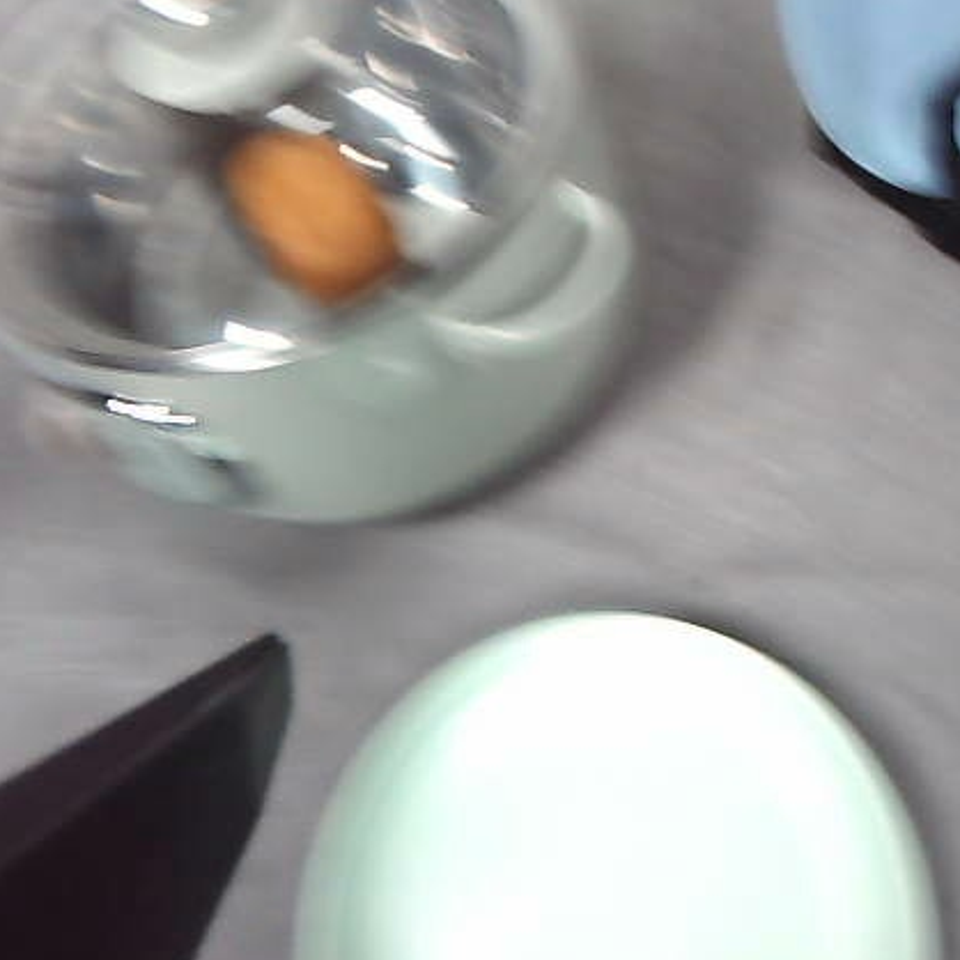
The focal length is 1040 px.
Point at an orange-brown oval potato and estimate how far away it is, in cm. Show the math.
Location: (315, 212)
Edges: (260, 243), (364, 176)
Span in the image = sqrt((364 - 260)^2 + (243 - 176)^2) = 124 px
Physical span ≈ 5.2 cm
Depth = focal length * physical span / span in the image = 1040 * 5.2 / 124 = 43.6 cm
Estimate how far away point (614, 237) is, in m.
0.369
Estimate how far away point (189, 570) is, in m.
0.456
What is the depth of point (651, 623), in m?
0.386
